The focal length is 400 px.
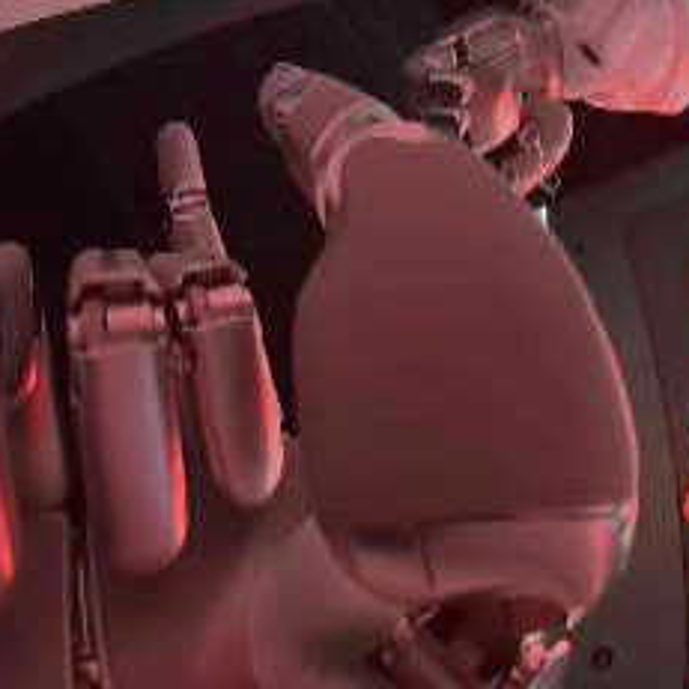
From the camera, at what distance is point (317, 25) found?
1082mm

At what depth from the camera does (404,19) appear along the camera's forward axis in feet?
5.339

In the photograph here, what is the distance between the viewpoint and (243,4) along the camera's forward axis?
0.336 m

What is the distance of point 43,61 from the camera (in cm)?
16.9
